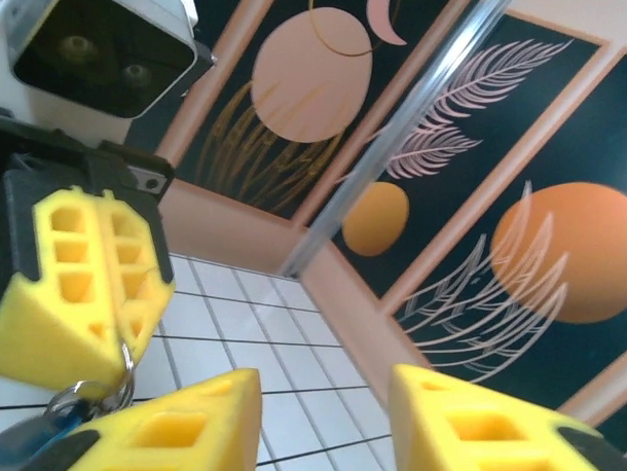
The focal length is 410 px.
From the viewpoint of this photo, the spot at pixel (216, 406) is 7.2 centimetres away.
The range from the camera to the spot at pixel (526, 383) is 64.2 centimetres.
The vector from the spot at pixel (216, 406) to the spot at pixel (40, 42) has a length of 12.1 centimetres.
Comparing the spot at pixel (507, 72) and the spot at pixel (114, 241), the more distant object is the spot at pixel (507, 72).
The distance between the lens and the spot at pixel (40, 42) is 12.2 centimetres.
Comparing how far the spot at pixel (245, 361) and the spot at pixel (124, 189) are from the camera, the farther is the spot at pixel (245, 361).
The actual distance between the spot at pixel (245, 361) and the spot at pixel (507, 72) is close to 72.0 centimetres.
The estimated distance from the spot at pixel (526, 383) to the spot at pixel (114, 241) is 69.1 centimetres.
